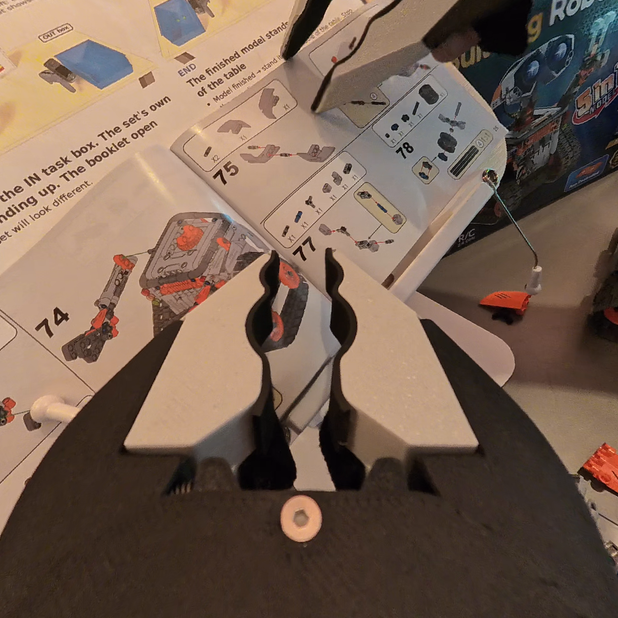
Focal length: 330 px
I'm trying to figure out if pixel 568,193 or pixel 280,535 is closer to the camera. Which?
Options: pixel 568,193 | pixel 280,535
pixel 280,535

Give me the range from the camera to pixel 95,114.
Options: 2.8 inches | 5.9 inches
5.9 inches

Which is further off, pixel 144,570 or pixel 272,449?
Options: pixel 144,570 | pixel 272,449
pixel 272,449

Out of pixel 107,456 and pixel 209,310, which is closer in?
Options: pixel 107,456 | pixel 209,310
pixel 107,456

